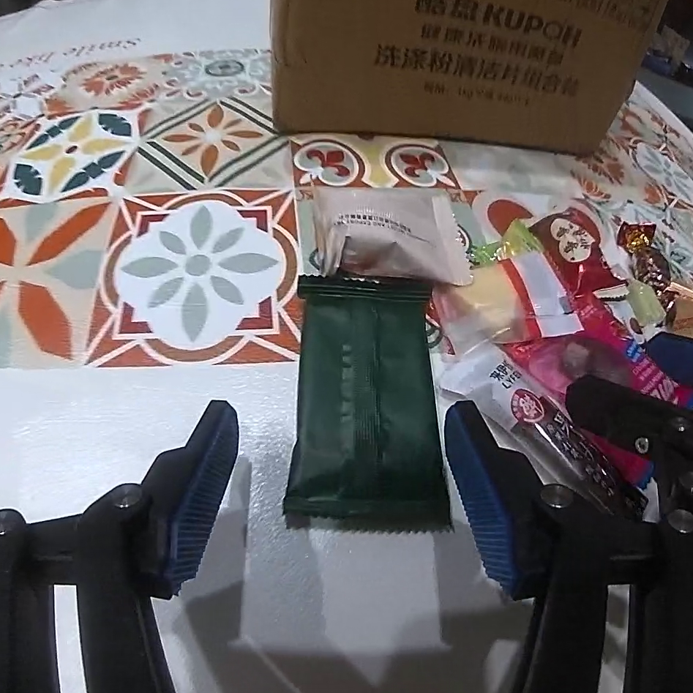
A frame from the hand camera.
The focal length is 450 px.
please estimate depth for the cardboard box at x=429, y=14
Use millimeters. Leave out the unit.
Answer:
191
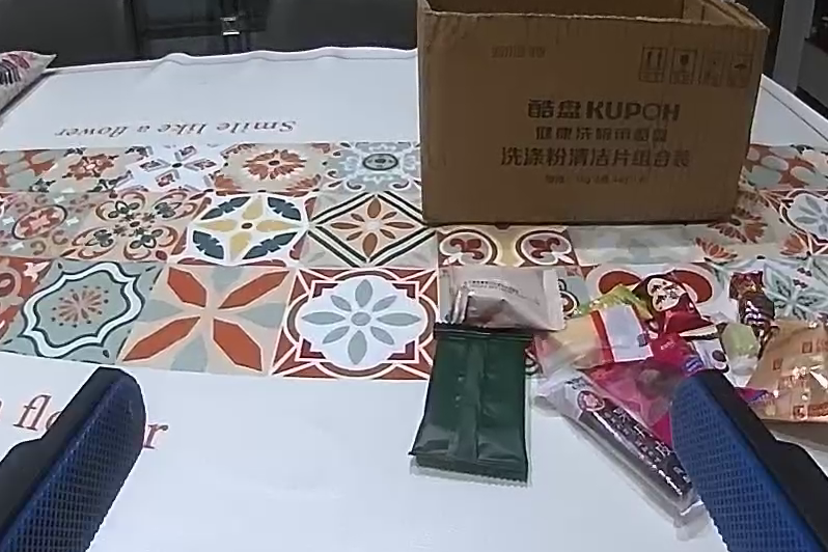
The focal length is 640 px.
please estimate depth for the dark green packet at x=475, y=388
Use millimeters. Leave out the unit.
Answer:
296
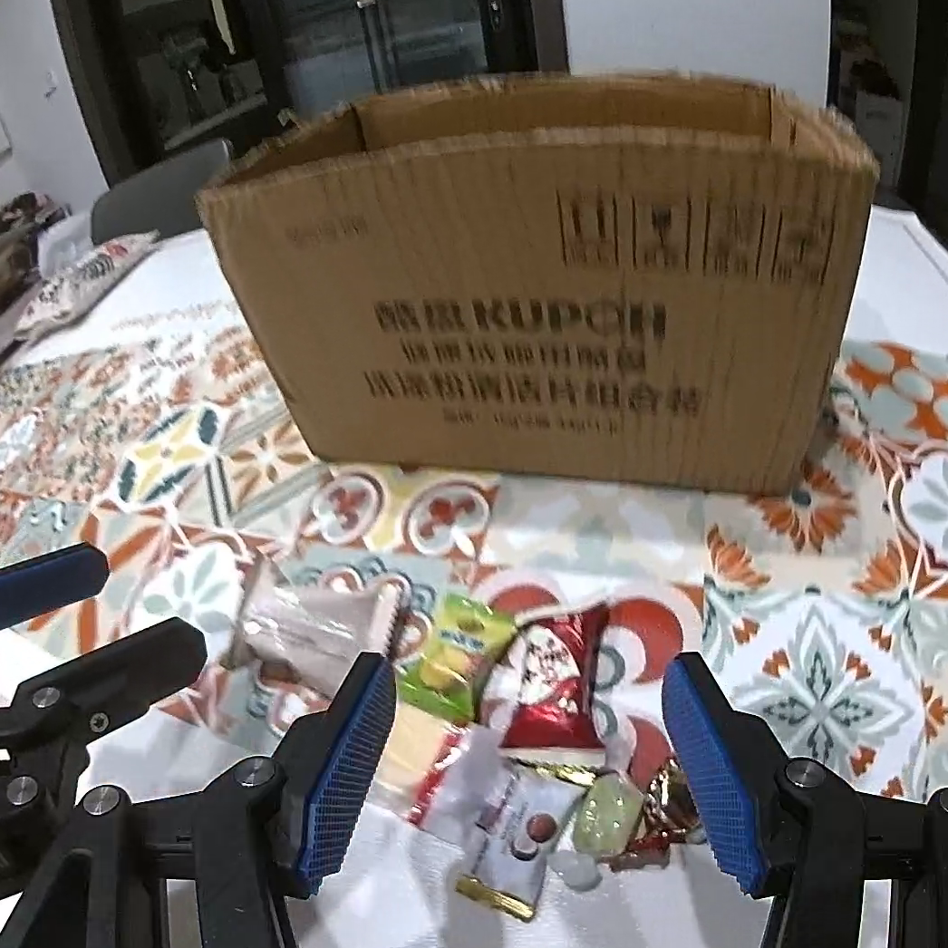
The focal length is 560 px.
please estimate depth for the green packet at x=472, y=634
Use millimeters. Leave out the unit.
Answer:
196
